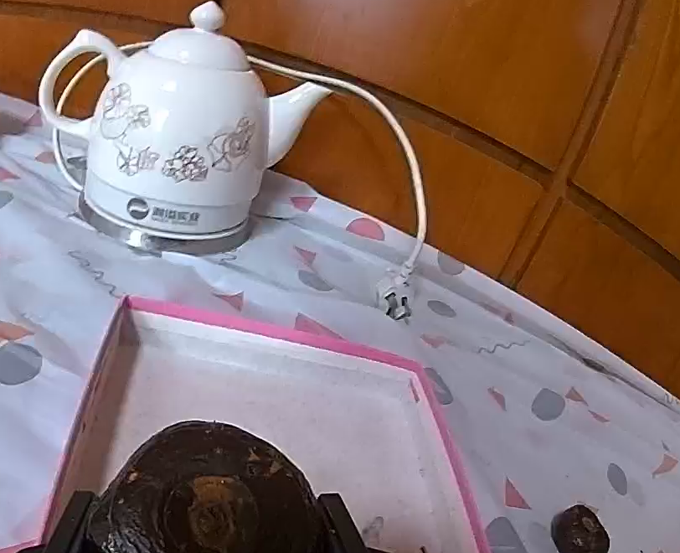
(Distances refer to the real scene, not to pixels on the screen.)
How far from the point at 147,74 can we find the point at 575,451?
44.9cm

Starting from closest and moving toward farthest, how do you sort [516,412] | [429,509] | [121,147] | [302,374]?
[429,509]
[302,374]
[121,147]
[516,412]

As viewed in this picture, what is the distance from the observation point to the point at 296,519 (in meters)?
0.095

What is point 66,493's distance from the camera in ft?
0.531

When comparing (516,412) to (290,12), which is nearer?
(516,412)

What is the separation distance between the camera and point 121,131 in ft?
1.143

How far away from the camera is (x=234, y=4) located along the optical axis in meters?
0.479

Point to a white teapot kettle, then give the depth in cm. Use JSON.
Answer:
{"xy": [180, 136], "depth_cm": 35.1}

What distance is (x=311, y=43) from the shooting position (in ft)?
1.598

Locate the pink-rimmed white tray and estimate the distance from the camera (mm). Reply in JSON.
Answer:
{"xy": [276, 333], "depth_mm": 298}

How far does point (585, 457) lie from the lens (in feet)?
1.273

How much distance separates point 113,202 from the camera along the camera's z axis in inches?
14.72

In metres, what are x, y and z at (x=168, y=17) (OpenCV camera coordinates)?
(-0.163, -0.288, 0.487)

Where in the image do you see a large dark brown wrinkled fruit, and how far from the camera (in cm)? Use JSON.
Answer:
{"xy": [209, 525], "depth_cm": 8.7}

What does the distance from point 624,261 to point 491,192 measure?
179 millimetres

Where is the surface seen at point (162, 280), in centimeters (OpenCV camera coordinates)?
(-12.1, 0.1, 34.1)

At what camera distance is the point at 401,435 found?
298mm

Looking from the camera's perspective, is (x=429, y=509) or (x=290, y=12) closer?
(x=429, y=509)

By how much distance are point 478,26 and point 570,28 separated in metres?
0.098

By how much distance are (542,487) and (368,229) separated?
11.19 inches
